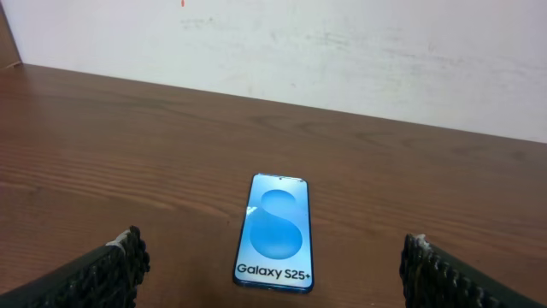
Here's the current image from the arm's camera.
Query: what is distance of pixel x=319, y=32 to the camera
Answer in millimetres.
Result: Approx. 528 millimetres
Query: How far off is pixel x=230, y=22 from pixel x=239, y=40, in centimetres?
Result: Approx. 3.6 centimetres
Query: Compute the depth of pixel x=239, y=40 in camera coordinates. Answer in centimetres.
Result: Approx. 54.1 centimetres
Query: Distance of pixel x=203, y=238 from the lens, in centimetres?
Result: Approx. 28.7 centimetres
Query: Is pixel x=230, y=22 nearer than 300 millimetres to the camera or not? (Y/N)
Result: N
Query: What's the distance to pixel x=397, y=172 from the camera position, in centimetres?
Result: Approx. 44.1 centimetres
